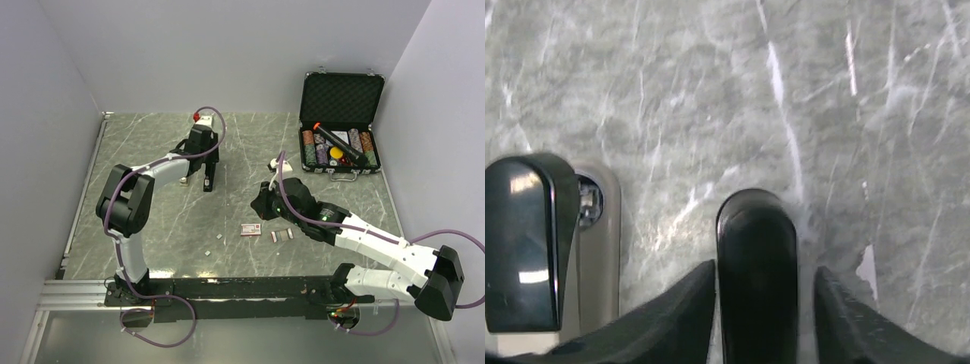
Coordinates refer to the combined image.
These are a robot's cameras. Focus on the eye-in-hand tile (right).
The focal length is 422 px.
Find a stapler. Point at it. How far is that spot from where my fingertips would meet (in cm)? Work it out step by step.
Where the fingertips would meet: pixel (765, 272), depth ≈ 14.9 cm
Stapler: pixel (757, 232), depth ≈ 14.2 cm
Forward = object depth - fingertip depth = 14.2 - 14.9 = -0.7 cm
Right of the fingertips ≈ -0.2 cm
Down from the fingertips ≈ -1.4 cm
Total distance = √(forward² + right² + down²) = √((-0.7)² + (-0.2)² + (-1.4)²) = 1.6 cm
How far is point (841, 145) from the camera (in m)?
0.216
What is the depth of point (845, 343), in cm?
8.2
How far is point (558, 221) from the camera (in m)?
0.149
